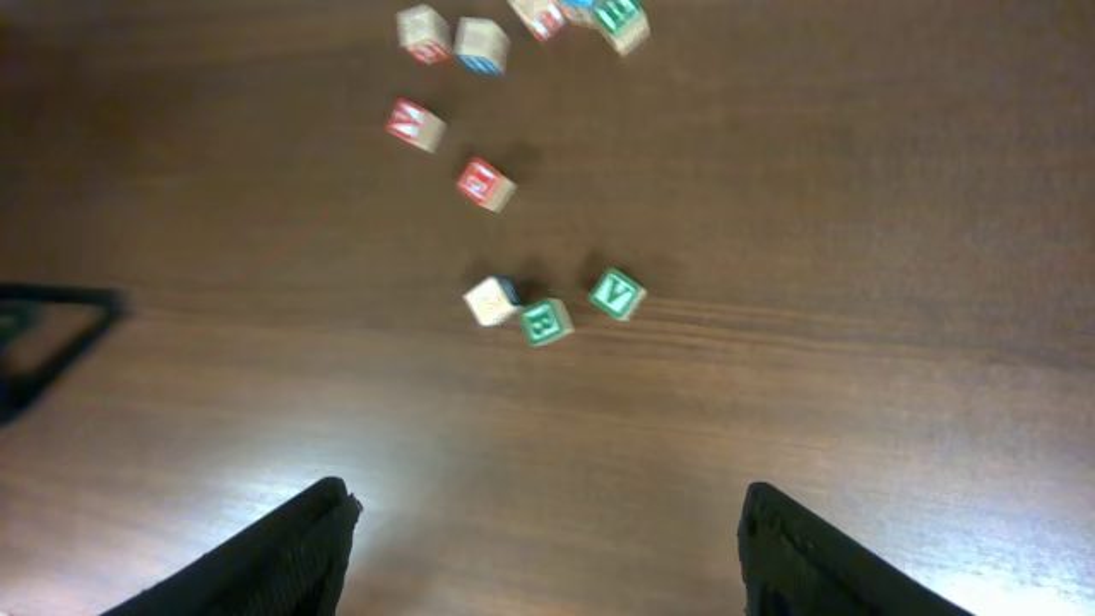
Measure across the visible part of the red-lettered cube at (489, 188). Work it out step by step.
True size: about 4.3 cm
Edges: (465, 172), (507, 201)
Size in pixels = sqrt((507 - 465)^2 + (201 - 172)^2) = 51 px
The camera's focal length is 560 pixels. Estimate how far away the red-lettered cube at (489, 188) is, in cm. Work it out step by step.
Distance = focal length * true size / size in pixels = 560 * 4.3 / 51 = 47.2 cm
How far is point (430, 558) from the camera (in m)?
0.50
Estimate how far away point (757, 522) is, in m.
0.09
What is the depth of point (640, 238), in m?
0.45
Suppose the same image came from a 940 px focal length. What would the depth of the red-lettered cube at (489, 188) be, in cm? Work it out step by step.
Distance = focal length * true size / size in pixels = 940 * 4.3 / 51 = 79.3 cm
